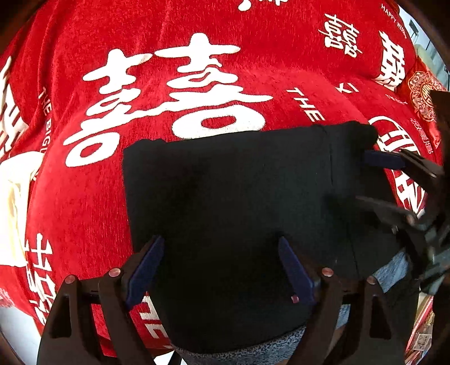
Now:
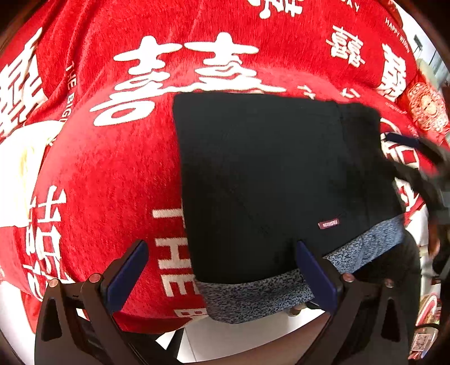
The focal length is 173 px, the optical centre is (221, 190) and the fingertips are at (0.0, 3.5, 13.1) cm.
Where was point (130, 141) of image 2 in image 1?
[97, 189]
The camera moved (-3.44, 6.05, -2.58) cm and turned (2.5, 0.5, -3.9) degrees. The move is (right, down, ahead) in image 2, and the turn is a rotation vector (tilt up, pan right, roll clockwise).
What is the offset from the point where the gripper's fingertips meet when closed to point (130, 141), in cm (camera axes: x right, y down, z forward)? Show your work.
Match in image 1: (97, 189)
Lens distortion: too large to triangulate
Depth ≈ 19.8 cm
Right of the camera ≈ -11.8 cm
Down from the camera ≈ -6.4 cm
From the fingertips = (right, down, depth) - fingertips = (-11.8, -6.4, 19.8) - (0.0, 3.5, 13.1) = (-11.8, -9.9, 6.7) cm
Would closing now pinch that exact spot? no
